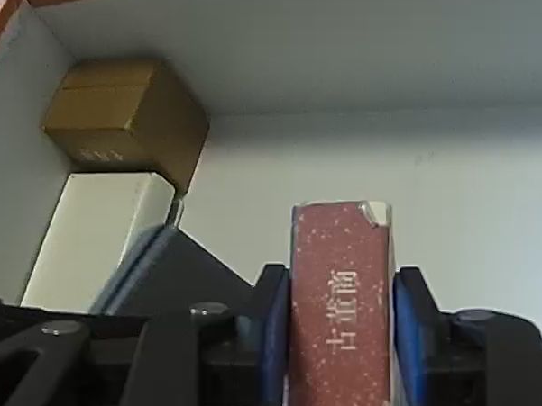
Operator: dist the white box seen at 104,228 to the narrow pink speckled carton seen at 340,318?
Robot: 21.5 centimetres
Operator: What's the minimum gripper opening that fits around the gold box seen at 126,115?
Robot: 8.1 centimetres
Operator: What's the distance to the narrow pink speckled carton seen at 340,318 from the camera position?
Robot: 11.7 centimetres
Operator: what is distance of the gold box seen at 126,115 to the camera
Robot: 29.6 centimetres
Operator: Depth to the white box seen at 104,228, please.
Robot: 30.0 centimetres
